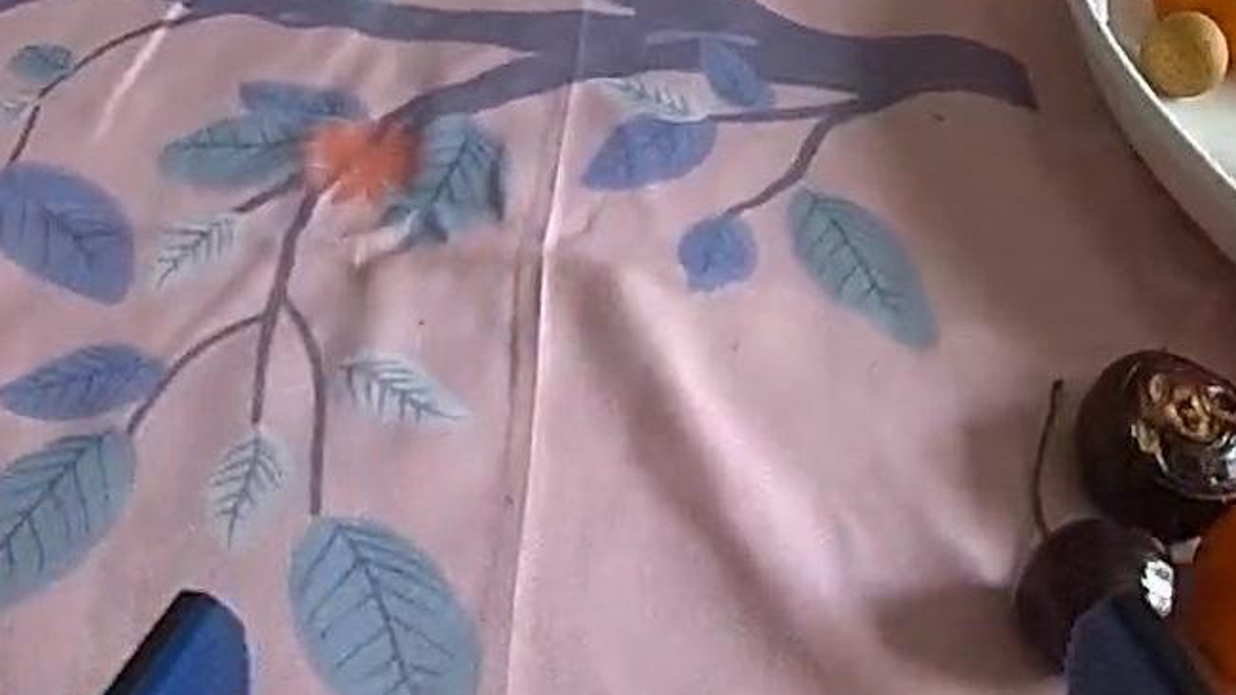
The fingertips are 2 inches off the table.
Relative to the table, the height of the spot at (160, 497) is 0 inches.
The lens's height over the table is 7 inches.
